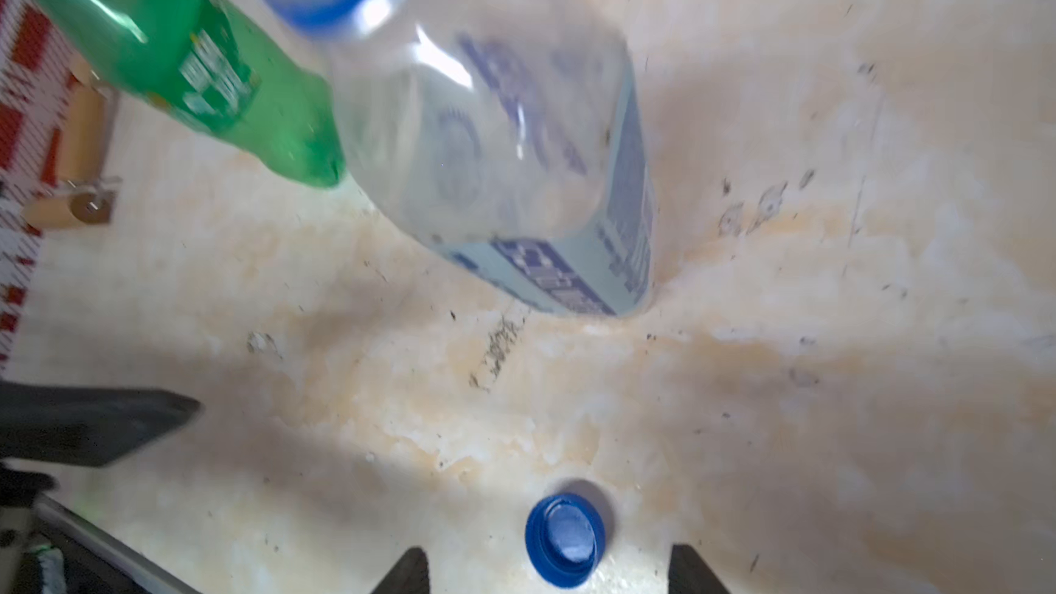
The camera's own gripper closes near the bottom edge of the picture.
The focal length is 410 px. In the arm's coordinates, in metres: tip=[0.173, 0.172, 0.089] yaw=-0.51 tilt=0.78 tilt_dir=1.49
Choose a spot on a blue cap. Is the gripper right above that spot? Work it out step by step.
Blue cap: pixel (564, 526)
Going straight down, the gripper lands at: (626, 520)
Offset right in the image ≈ -0.027 m
Offset up in the image ≈ -0.003 m
Image right, in the arm's axes = (cos(yaw), sin(yaw)) = (cos(-0.51), sin(-0.51)) = (0.873, -0.488)
Image up, in the arm's axes = (-sin(yaw), cos(yaw)) = (0.488, 0.873)
Move = offset right × image right + offset up × image up = -0.027 × (0.873, -0.488) + (-0.003) × (0.488, 0.873) = (-0.025, 0.011) m
Target = tip + move = (0.173, 0.172) + (-0.025, 0.011) = (0.148, 0.183) m
Length of the move = √((-0.025)² + 0.011²) = 0.027 m
Lined up (within 0.02 m)? 0.027 ≥ 0.02, so no
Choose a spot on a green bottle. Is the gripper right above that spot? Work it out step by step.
Green bottle: pixel (166, 41)
Going straight down, the gripper lands at: (626, 520)
Offset right in the image ≈ -0.172 m
Offset up in the image ≈ 0.185 m
Image right, in the arm's axes = (cos(yaw), sin(yaw)) = (cos(-0.51), sin(-0.51)) = (0.873, -0.488)
Image up, in the arm's axes = (-sin(yaw), cos(yaw)) = (0.488, 0.873)
Move = offset right × image right + offset up × image up = -0.172 × (0.873, -0.488) + 0.185 × (0.488, 0.873) = (-0.060, 0.245) m
Target = tip + move = (0.173, 0.172) + (-0.060, 0.245) = (0.113, 0.417) m
Length of the move = √((-0.060)² + 0.245²) = 0.252 m
Lined up (within 0.02 m)? 0.252 ≥ 0.02, so no
